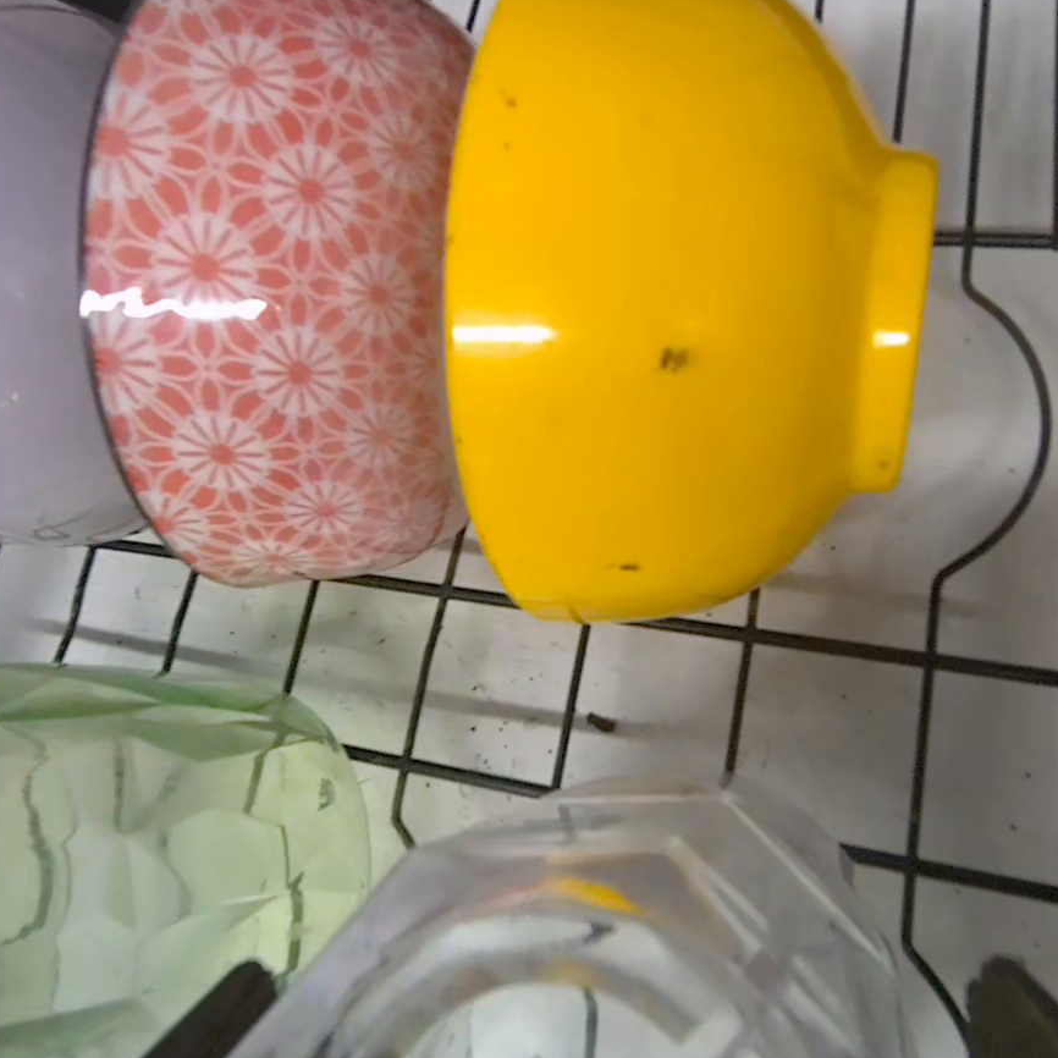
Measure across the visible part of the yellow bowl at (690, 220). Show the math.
Real size: about 6.6 cm
Opposite edges: (446, 261), (920, 320)
Apparent size = sqrt((920 - 446)^2 + (320 - 261)^2) = 478 px
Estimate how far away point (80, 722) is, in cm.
13.1
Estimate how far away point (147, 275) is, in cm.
11.6
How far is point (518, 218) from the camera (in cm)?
10.4
